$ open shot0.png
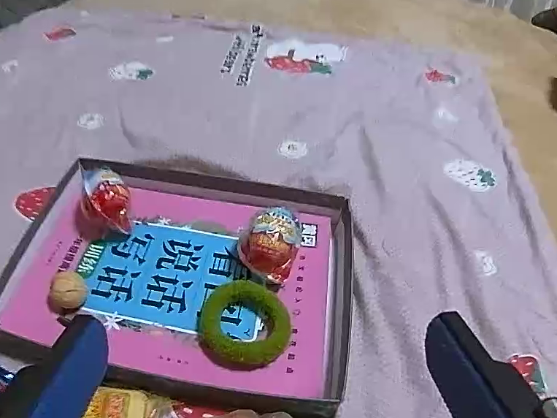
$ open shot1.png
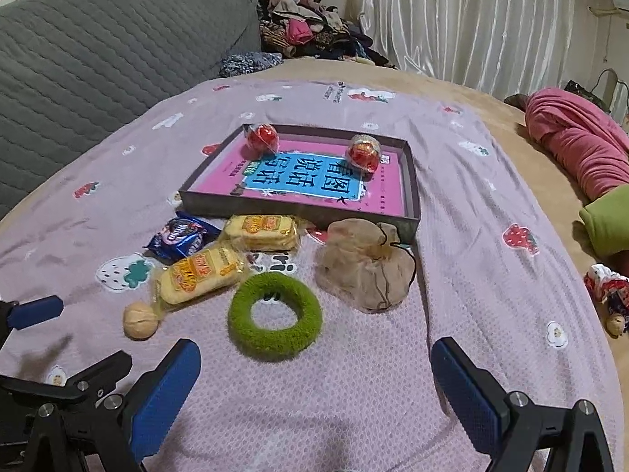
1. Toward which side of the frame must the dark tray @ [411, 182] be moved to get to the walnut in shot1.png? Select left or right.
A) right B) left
B)
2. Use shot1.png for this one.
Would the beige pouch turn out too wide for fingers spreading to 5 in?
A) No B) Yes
A)
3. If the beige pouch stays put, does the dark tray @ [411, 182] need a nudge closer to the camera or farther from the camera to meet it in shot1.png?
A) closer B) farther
A)
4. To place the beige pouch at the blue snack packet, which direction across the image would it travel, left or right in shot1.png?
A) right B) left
B)
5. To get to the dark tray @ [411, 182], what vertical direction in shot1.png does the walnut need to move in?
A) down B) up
B)
